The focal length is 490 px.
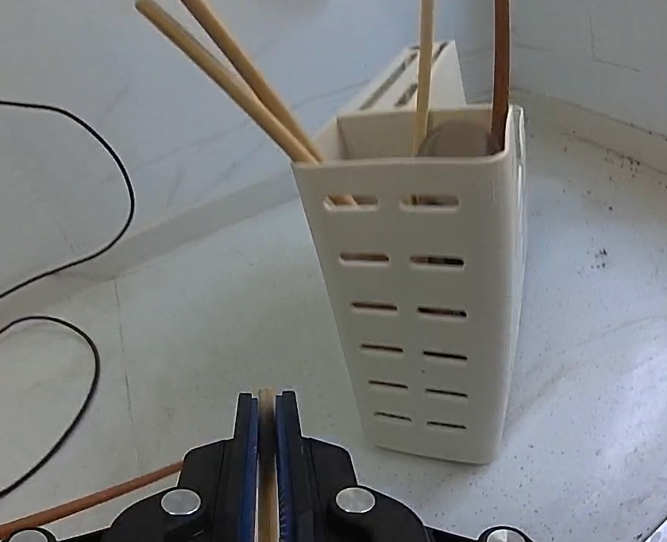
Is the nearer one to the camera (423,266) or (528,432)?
(423,266)

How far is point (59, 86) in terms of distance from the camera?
39.6cm

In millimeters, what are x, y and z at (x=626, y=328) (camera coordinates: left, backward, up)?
(-203, -290, -36)

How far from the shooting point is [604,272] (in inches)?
13.34

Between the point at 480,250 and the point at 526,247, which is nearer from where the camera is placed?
the point at 480,250

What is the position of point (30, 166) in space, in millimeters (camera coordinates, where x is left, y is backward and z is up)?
(301, -416, 110)

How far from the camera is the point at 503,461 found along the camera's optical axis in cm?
23.8

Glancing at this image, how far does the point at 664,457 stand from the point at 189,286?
409 mm

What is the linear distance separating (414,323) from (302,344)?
0.168 m

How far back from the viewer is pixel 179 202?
0.507 meters

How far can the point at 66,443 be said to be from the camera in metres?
0.306

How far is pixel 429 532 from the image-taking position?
0.073 meters

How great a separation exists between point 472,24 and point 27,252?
60.3 centimetres

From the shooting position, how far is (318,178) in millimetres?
170

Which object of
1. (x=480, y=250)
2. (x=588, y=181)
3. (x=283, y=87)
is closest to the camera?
(x=480, y=250)

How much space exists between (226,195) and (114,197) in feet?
0.400

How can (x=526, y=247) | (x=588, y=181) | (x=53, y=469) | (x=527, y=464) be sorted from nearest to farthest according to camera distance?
(x=527, y=464) → (x=53, y=469) → (x=526, y=247) → (x=588, y=181)

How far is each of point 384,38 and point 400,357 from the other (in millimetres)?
439

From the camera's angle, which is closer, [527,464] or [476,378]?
[476,378]

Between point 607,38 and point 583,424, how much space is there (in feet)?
1.409

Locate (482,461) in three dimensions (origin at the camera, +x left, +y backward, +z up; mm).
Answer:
(-80, -234, -98)

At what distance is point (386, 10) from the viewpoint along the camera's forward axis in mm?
506

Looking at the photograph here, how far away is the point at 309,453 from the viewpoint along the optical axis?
9.4cm
